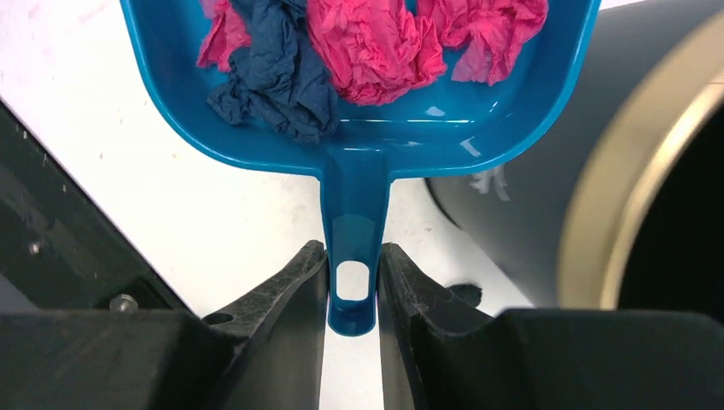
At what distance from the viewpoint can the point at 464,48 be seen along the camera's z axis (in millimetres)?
106

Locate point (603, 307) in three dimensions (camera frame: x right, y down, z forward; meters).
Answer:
(0.095, 0.040, 0.143)

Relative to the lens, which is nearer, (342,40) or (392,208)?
(342,40)

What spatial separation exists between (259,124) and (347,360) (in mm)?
417

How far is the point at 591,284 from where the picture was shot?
146mm

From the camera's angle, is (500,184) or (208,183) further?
(208,183)

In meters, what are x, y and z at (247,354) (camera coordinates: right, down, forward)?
(-0.013, 0.018, 0.044)

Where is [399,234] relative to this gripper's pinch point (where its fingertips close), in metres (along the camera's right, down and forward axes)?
(0.047, 0.015, 0.266)

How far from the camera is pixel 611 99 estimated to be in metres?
0.14

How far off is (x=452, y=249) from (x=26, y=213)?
1.472ft

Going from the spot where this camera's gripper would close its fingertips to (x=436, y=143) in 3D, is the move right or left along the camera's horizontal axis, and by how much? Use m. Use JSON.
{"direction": "right", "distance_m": 0.027}

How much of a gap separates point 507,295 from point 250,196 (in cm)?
32.6

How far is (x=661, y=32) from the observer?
142mm

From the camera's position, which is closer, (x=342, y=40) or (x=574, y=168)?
(x=342, y=40)

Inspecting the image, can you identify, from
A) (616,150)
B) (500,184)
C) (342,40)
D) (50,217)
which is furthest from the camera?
(50,217)

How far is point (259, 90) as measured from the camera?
0.10 metres

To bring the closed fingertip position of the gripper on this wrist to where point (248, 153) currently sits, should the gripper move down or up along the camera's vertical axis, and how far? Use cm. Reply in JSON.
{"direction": "up", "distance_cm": 3.3}

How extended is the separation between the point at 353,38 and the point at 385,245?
69 millimetres

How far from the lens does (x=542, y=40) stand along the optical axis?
0.330 feet

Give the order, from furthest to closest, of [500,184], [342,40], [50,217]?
1. [50,217]
2. [500,184]
3. [342,40]

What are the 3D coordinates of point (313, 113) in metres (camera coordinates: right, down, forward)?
(-0.012, -0.025, 0.100)

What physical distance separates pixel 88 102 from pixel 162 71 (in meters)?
0.32

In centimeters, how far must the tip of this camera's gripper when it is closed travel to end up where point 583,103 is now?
11.7

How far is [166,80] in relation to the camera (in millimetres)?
101

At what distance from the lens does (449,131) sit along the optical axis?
11.8 centimetres

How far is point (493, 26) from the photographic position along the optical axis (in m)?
0.10

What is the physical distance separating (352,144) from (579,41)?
2.53 inches
